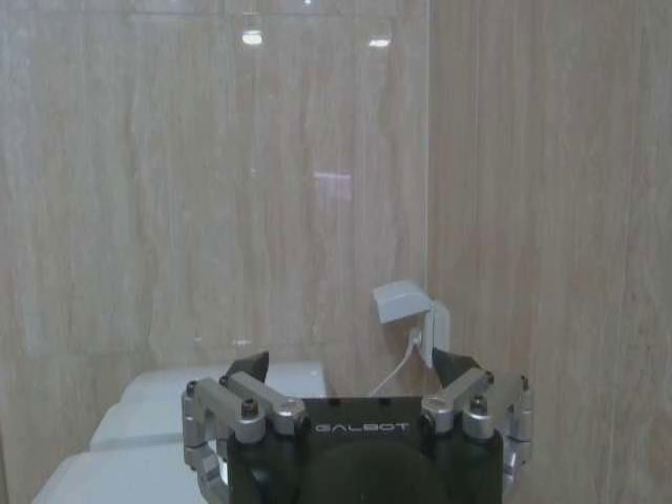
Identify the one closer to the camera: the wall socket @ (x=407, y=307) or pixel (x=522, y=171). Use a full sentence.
Of the wall socket @ (x=407, y=307) and pixel (x=522, y=171), the lower depth value goes to pixel (x=522, y=171).
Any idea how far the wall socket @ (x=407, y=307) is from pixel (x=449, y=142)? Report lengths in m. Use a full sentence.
The distance separating the wall socket @ (x=407, y=307) and pixel (x=449, y=142) is roughly 0.261 m.
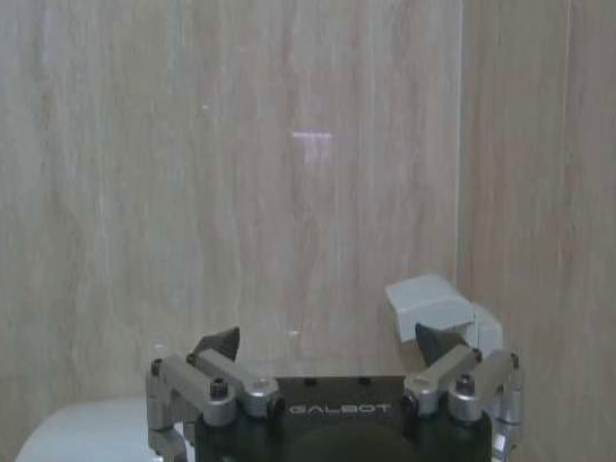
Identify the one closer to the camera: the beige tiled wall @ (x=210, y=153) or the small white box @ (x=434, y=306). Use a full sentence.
Of the beige tiled wall @ (x=210, y=153) and the small white box @ (x=434, y=306), the lower depth value goes to the small white box.
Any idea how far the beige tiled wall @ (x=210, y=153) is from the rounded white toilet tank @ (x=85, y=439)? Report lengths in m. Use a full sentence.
The distance separating the beige tiled wall @ (x=210, y=153) and the rounded white toilet tank @ (x=85, y=439) is roughly 0.342 m.
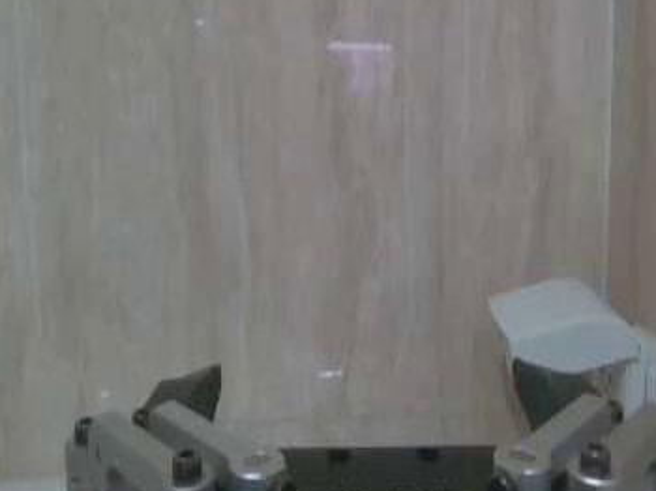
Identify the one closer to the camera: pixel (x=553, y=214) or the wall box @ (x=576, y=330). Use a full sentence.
Of pixel (x=553, y=214) and the wall box @ (x=576, y=330), the lower depth value goes to the wall box @ (x=576, y=330).
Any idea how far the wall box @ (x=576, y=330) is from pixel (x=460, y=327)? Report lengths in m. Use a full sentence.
The distance separating the wall box @ (x=576, y=330) and pixel (x=460, y=327) is roughly 0.124 m.
